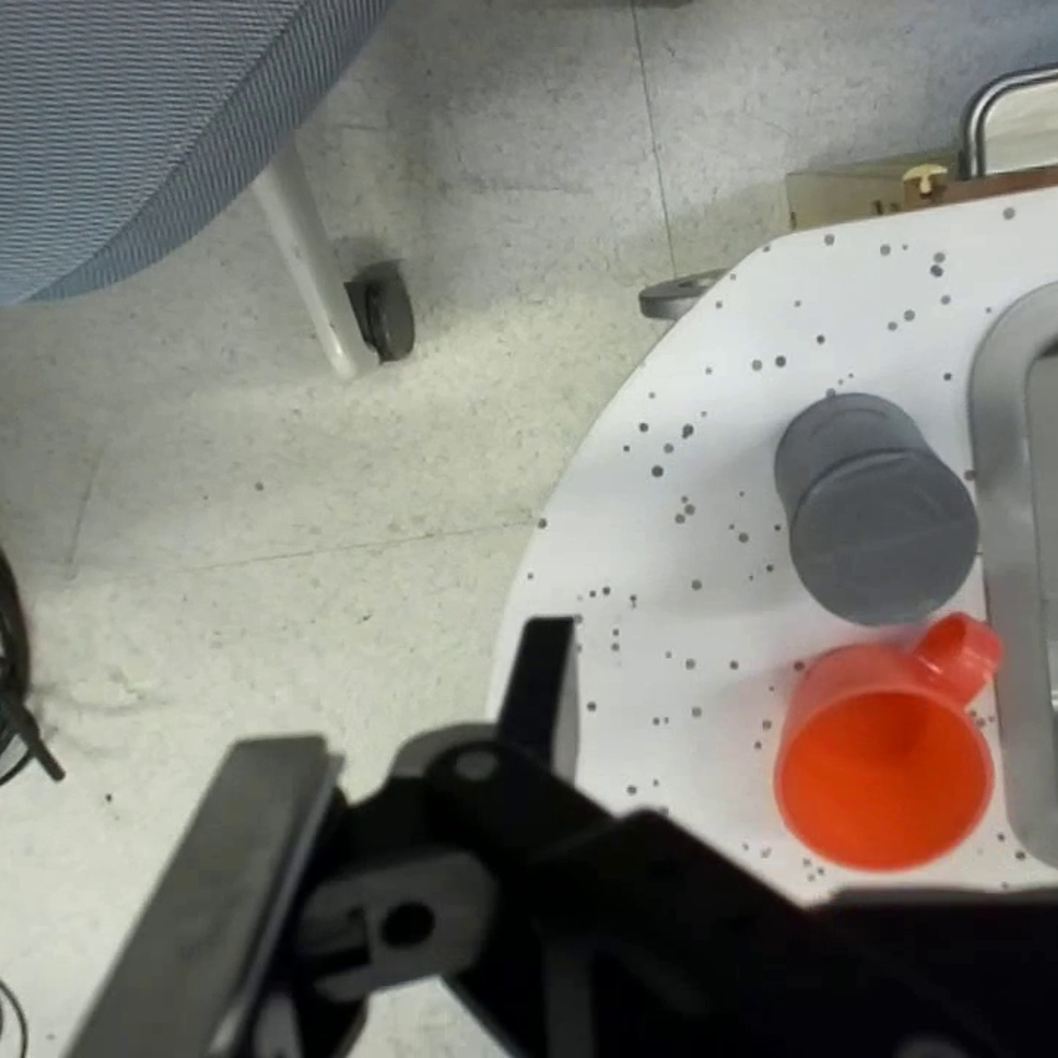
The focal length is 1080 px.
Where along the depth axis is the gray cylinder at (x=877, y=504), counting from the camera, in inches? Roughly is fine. About 10 in.
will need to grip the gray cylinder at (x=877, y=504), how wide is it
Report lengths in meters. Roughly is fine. I'd say 0.04 m.
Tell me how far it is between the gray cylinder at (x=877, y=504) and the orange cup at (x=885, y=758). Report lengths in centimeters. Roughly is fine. Looks like 7 cm.
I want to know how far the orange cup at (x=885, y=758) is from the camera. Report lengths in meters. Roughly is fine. Roughly 0.28 m from the viewpoint.
